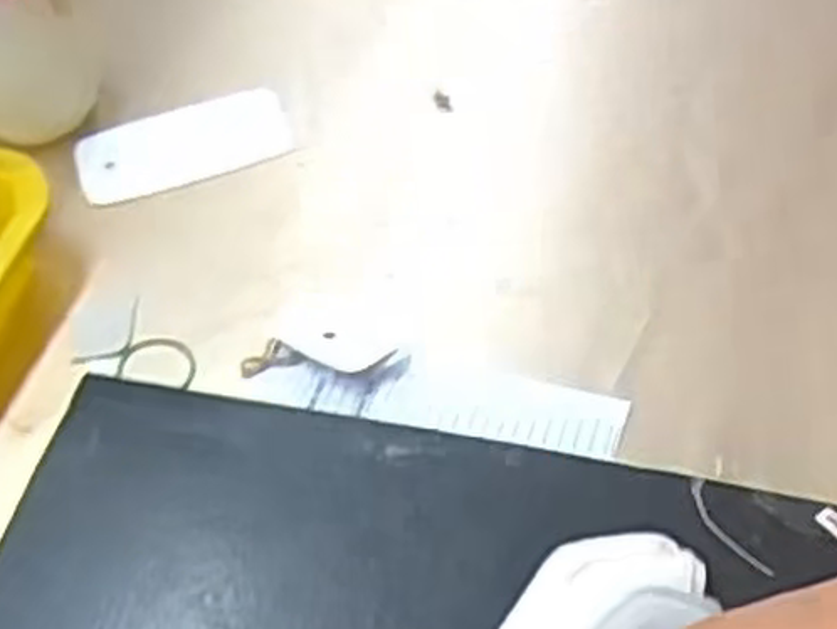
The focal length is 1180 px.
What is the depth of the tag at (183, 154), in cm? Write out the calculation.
Edge pixels: (77, 178), (288, 118)
Actual size ≈ 10.8 cm
Apparent size = √((288 − 77)² + (178 − 118)²) = 219 px
Depth = focal length × actual size ÷ apparent size = 1180 × 10.8 ÷ 219 = 58.2 cm
